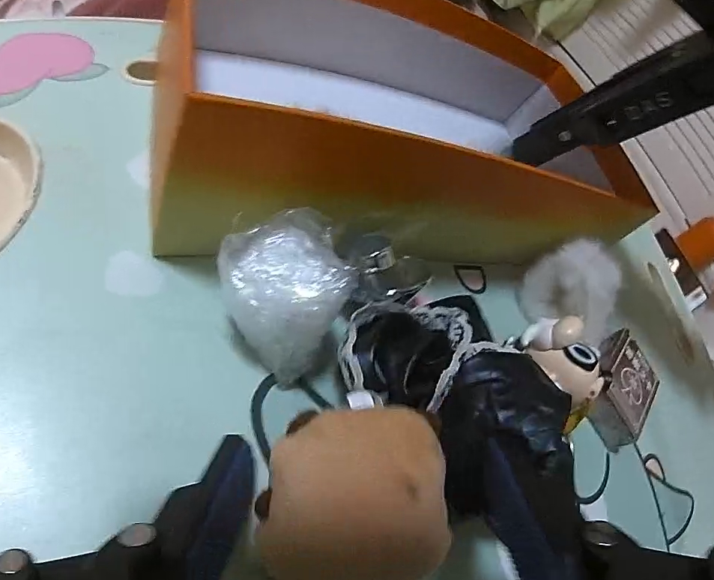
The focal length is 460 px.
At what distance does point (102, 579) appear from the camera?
5.6 centimetres

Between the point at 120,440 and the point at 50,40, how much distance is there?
19.0cm

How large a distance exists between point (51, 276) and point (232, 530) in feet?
0.320

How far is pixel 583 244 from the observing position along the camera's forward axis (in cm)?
20.0

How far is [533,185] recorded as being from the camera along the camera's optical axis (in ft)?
0.520

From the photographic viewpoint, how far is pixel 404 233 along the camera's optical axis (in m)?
0.169

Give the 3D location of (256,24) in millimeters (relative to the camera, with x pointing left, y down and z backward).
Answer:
(49, -130, -194)

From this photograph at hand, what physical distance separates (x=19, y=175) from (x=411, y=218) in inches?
5.90

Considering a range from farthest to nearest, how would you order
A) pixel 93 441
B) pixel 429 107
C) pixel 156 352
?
pixel 429 107, pixel 156 352, pixel 93 441

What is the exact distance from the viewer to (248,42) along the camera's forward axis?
0.202m

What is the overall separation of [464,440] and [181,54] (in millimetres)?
132

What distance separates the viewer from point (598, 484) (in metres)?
0.184

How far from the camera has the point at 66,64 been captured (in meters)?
0.162

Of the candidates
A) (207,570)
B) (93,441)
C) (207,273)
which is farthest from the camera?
(207,273)

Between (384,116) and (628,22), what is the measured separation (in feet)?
2.979

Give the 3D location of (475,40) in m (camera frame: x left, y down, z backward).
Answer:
(-0.066, -0.144, -0.231)

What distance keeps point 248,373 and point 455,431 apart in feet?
0.215

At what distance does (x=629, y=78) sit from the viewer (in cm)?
15.3

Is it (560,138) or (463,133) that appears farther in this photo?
(463,133)

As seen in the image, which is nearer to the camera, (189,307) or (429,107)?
(189,307)

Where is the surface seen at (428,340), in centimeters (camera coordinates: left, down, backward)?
(-2.2, 1.5, -13.7)

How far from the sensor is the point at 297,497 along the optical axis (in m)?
0.097

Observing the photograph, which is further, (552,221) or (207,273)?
(552,221)
